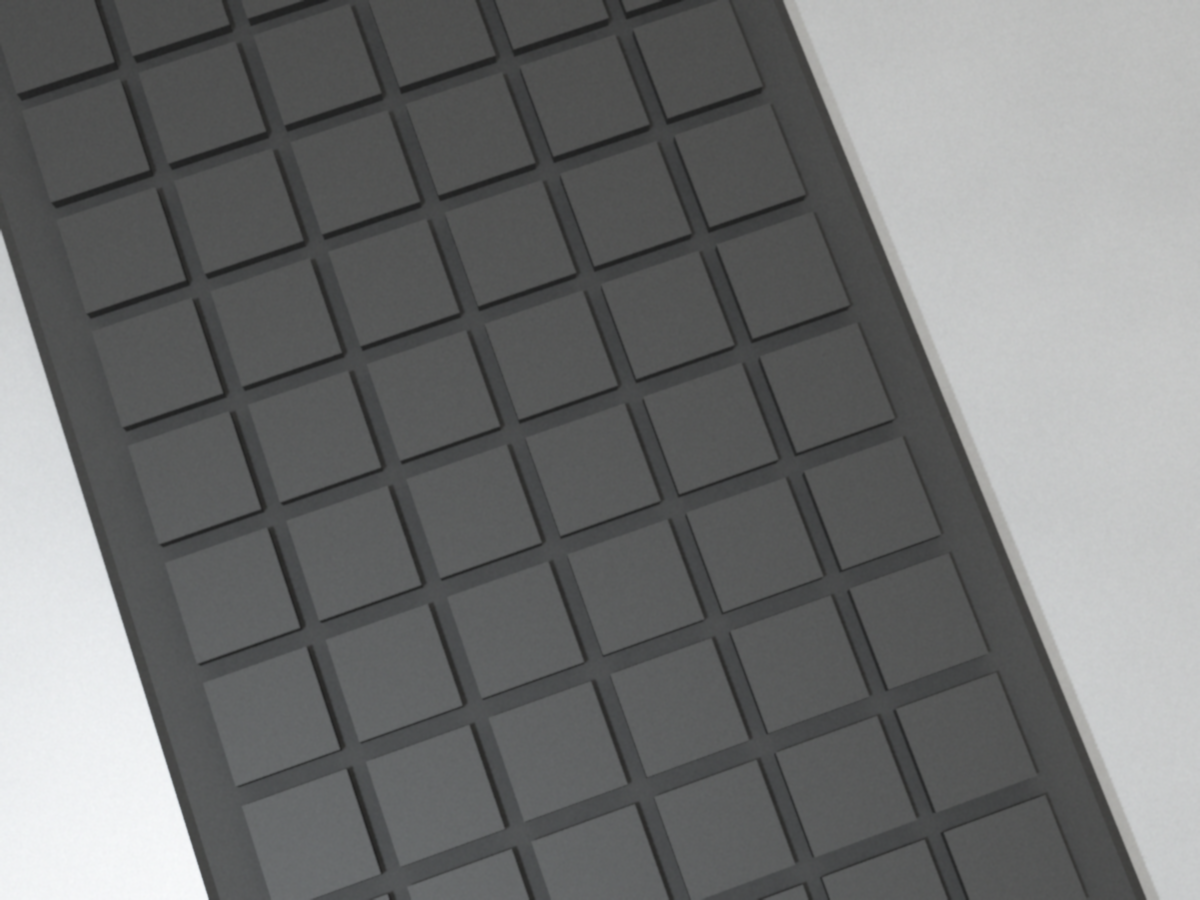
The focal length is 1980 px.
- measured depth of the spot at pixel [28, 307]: 31cm
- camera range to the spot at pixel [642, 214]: 31cm
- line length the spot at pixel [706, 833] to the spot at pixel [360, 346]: 9cm
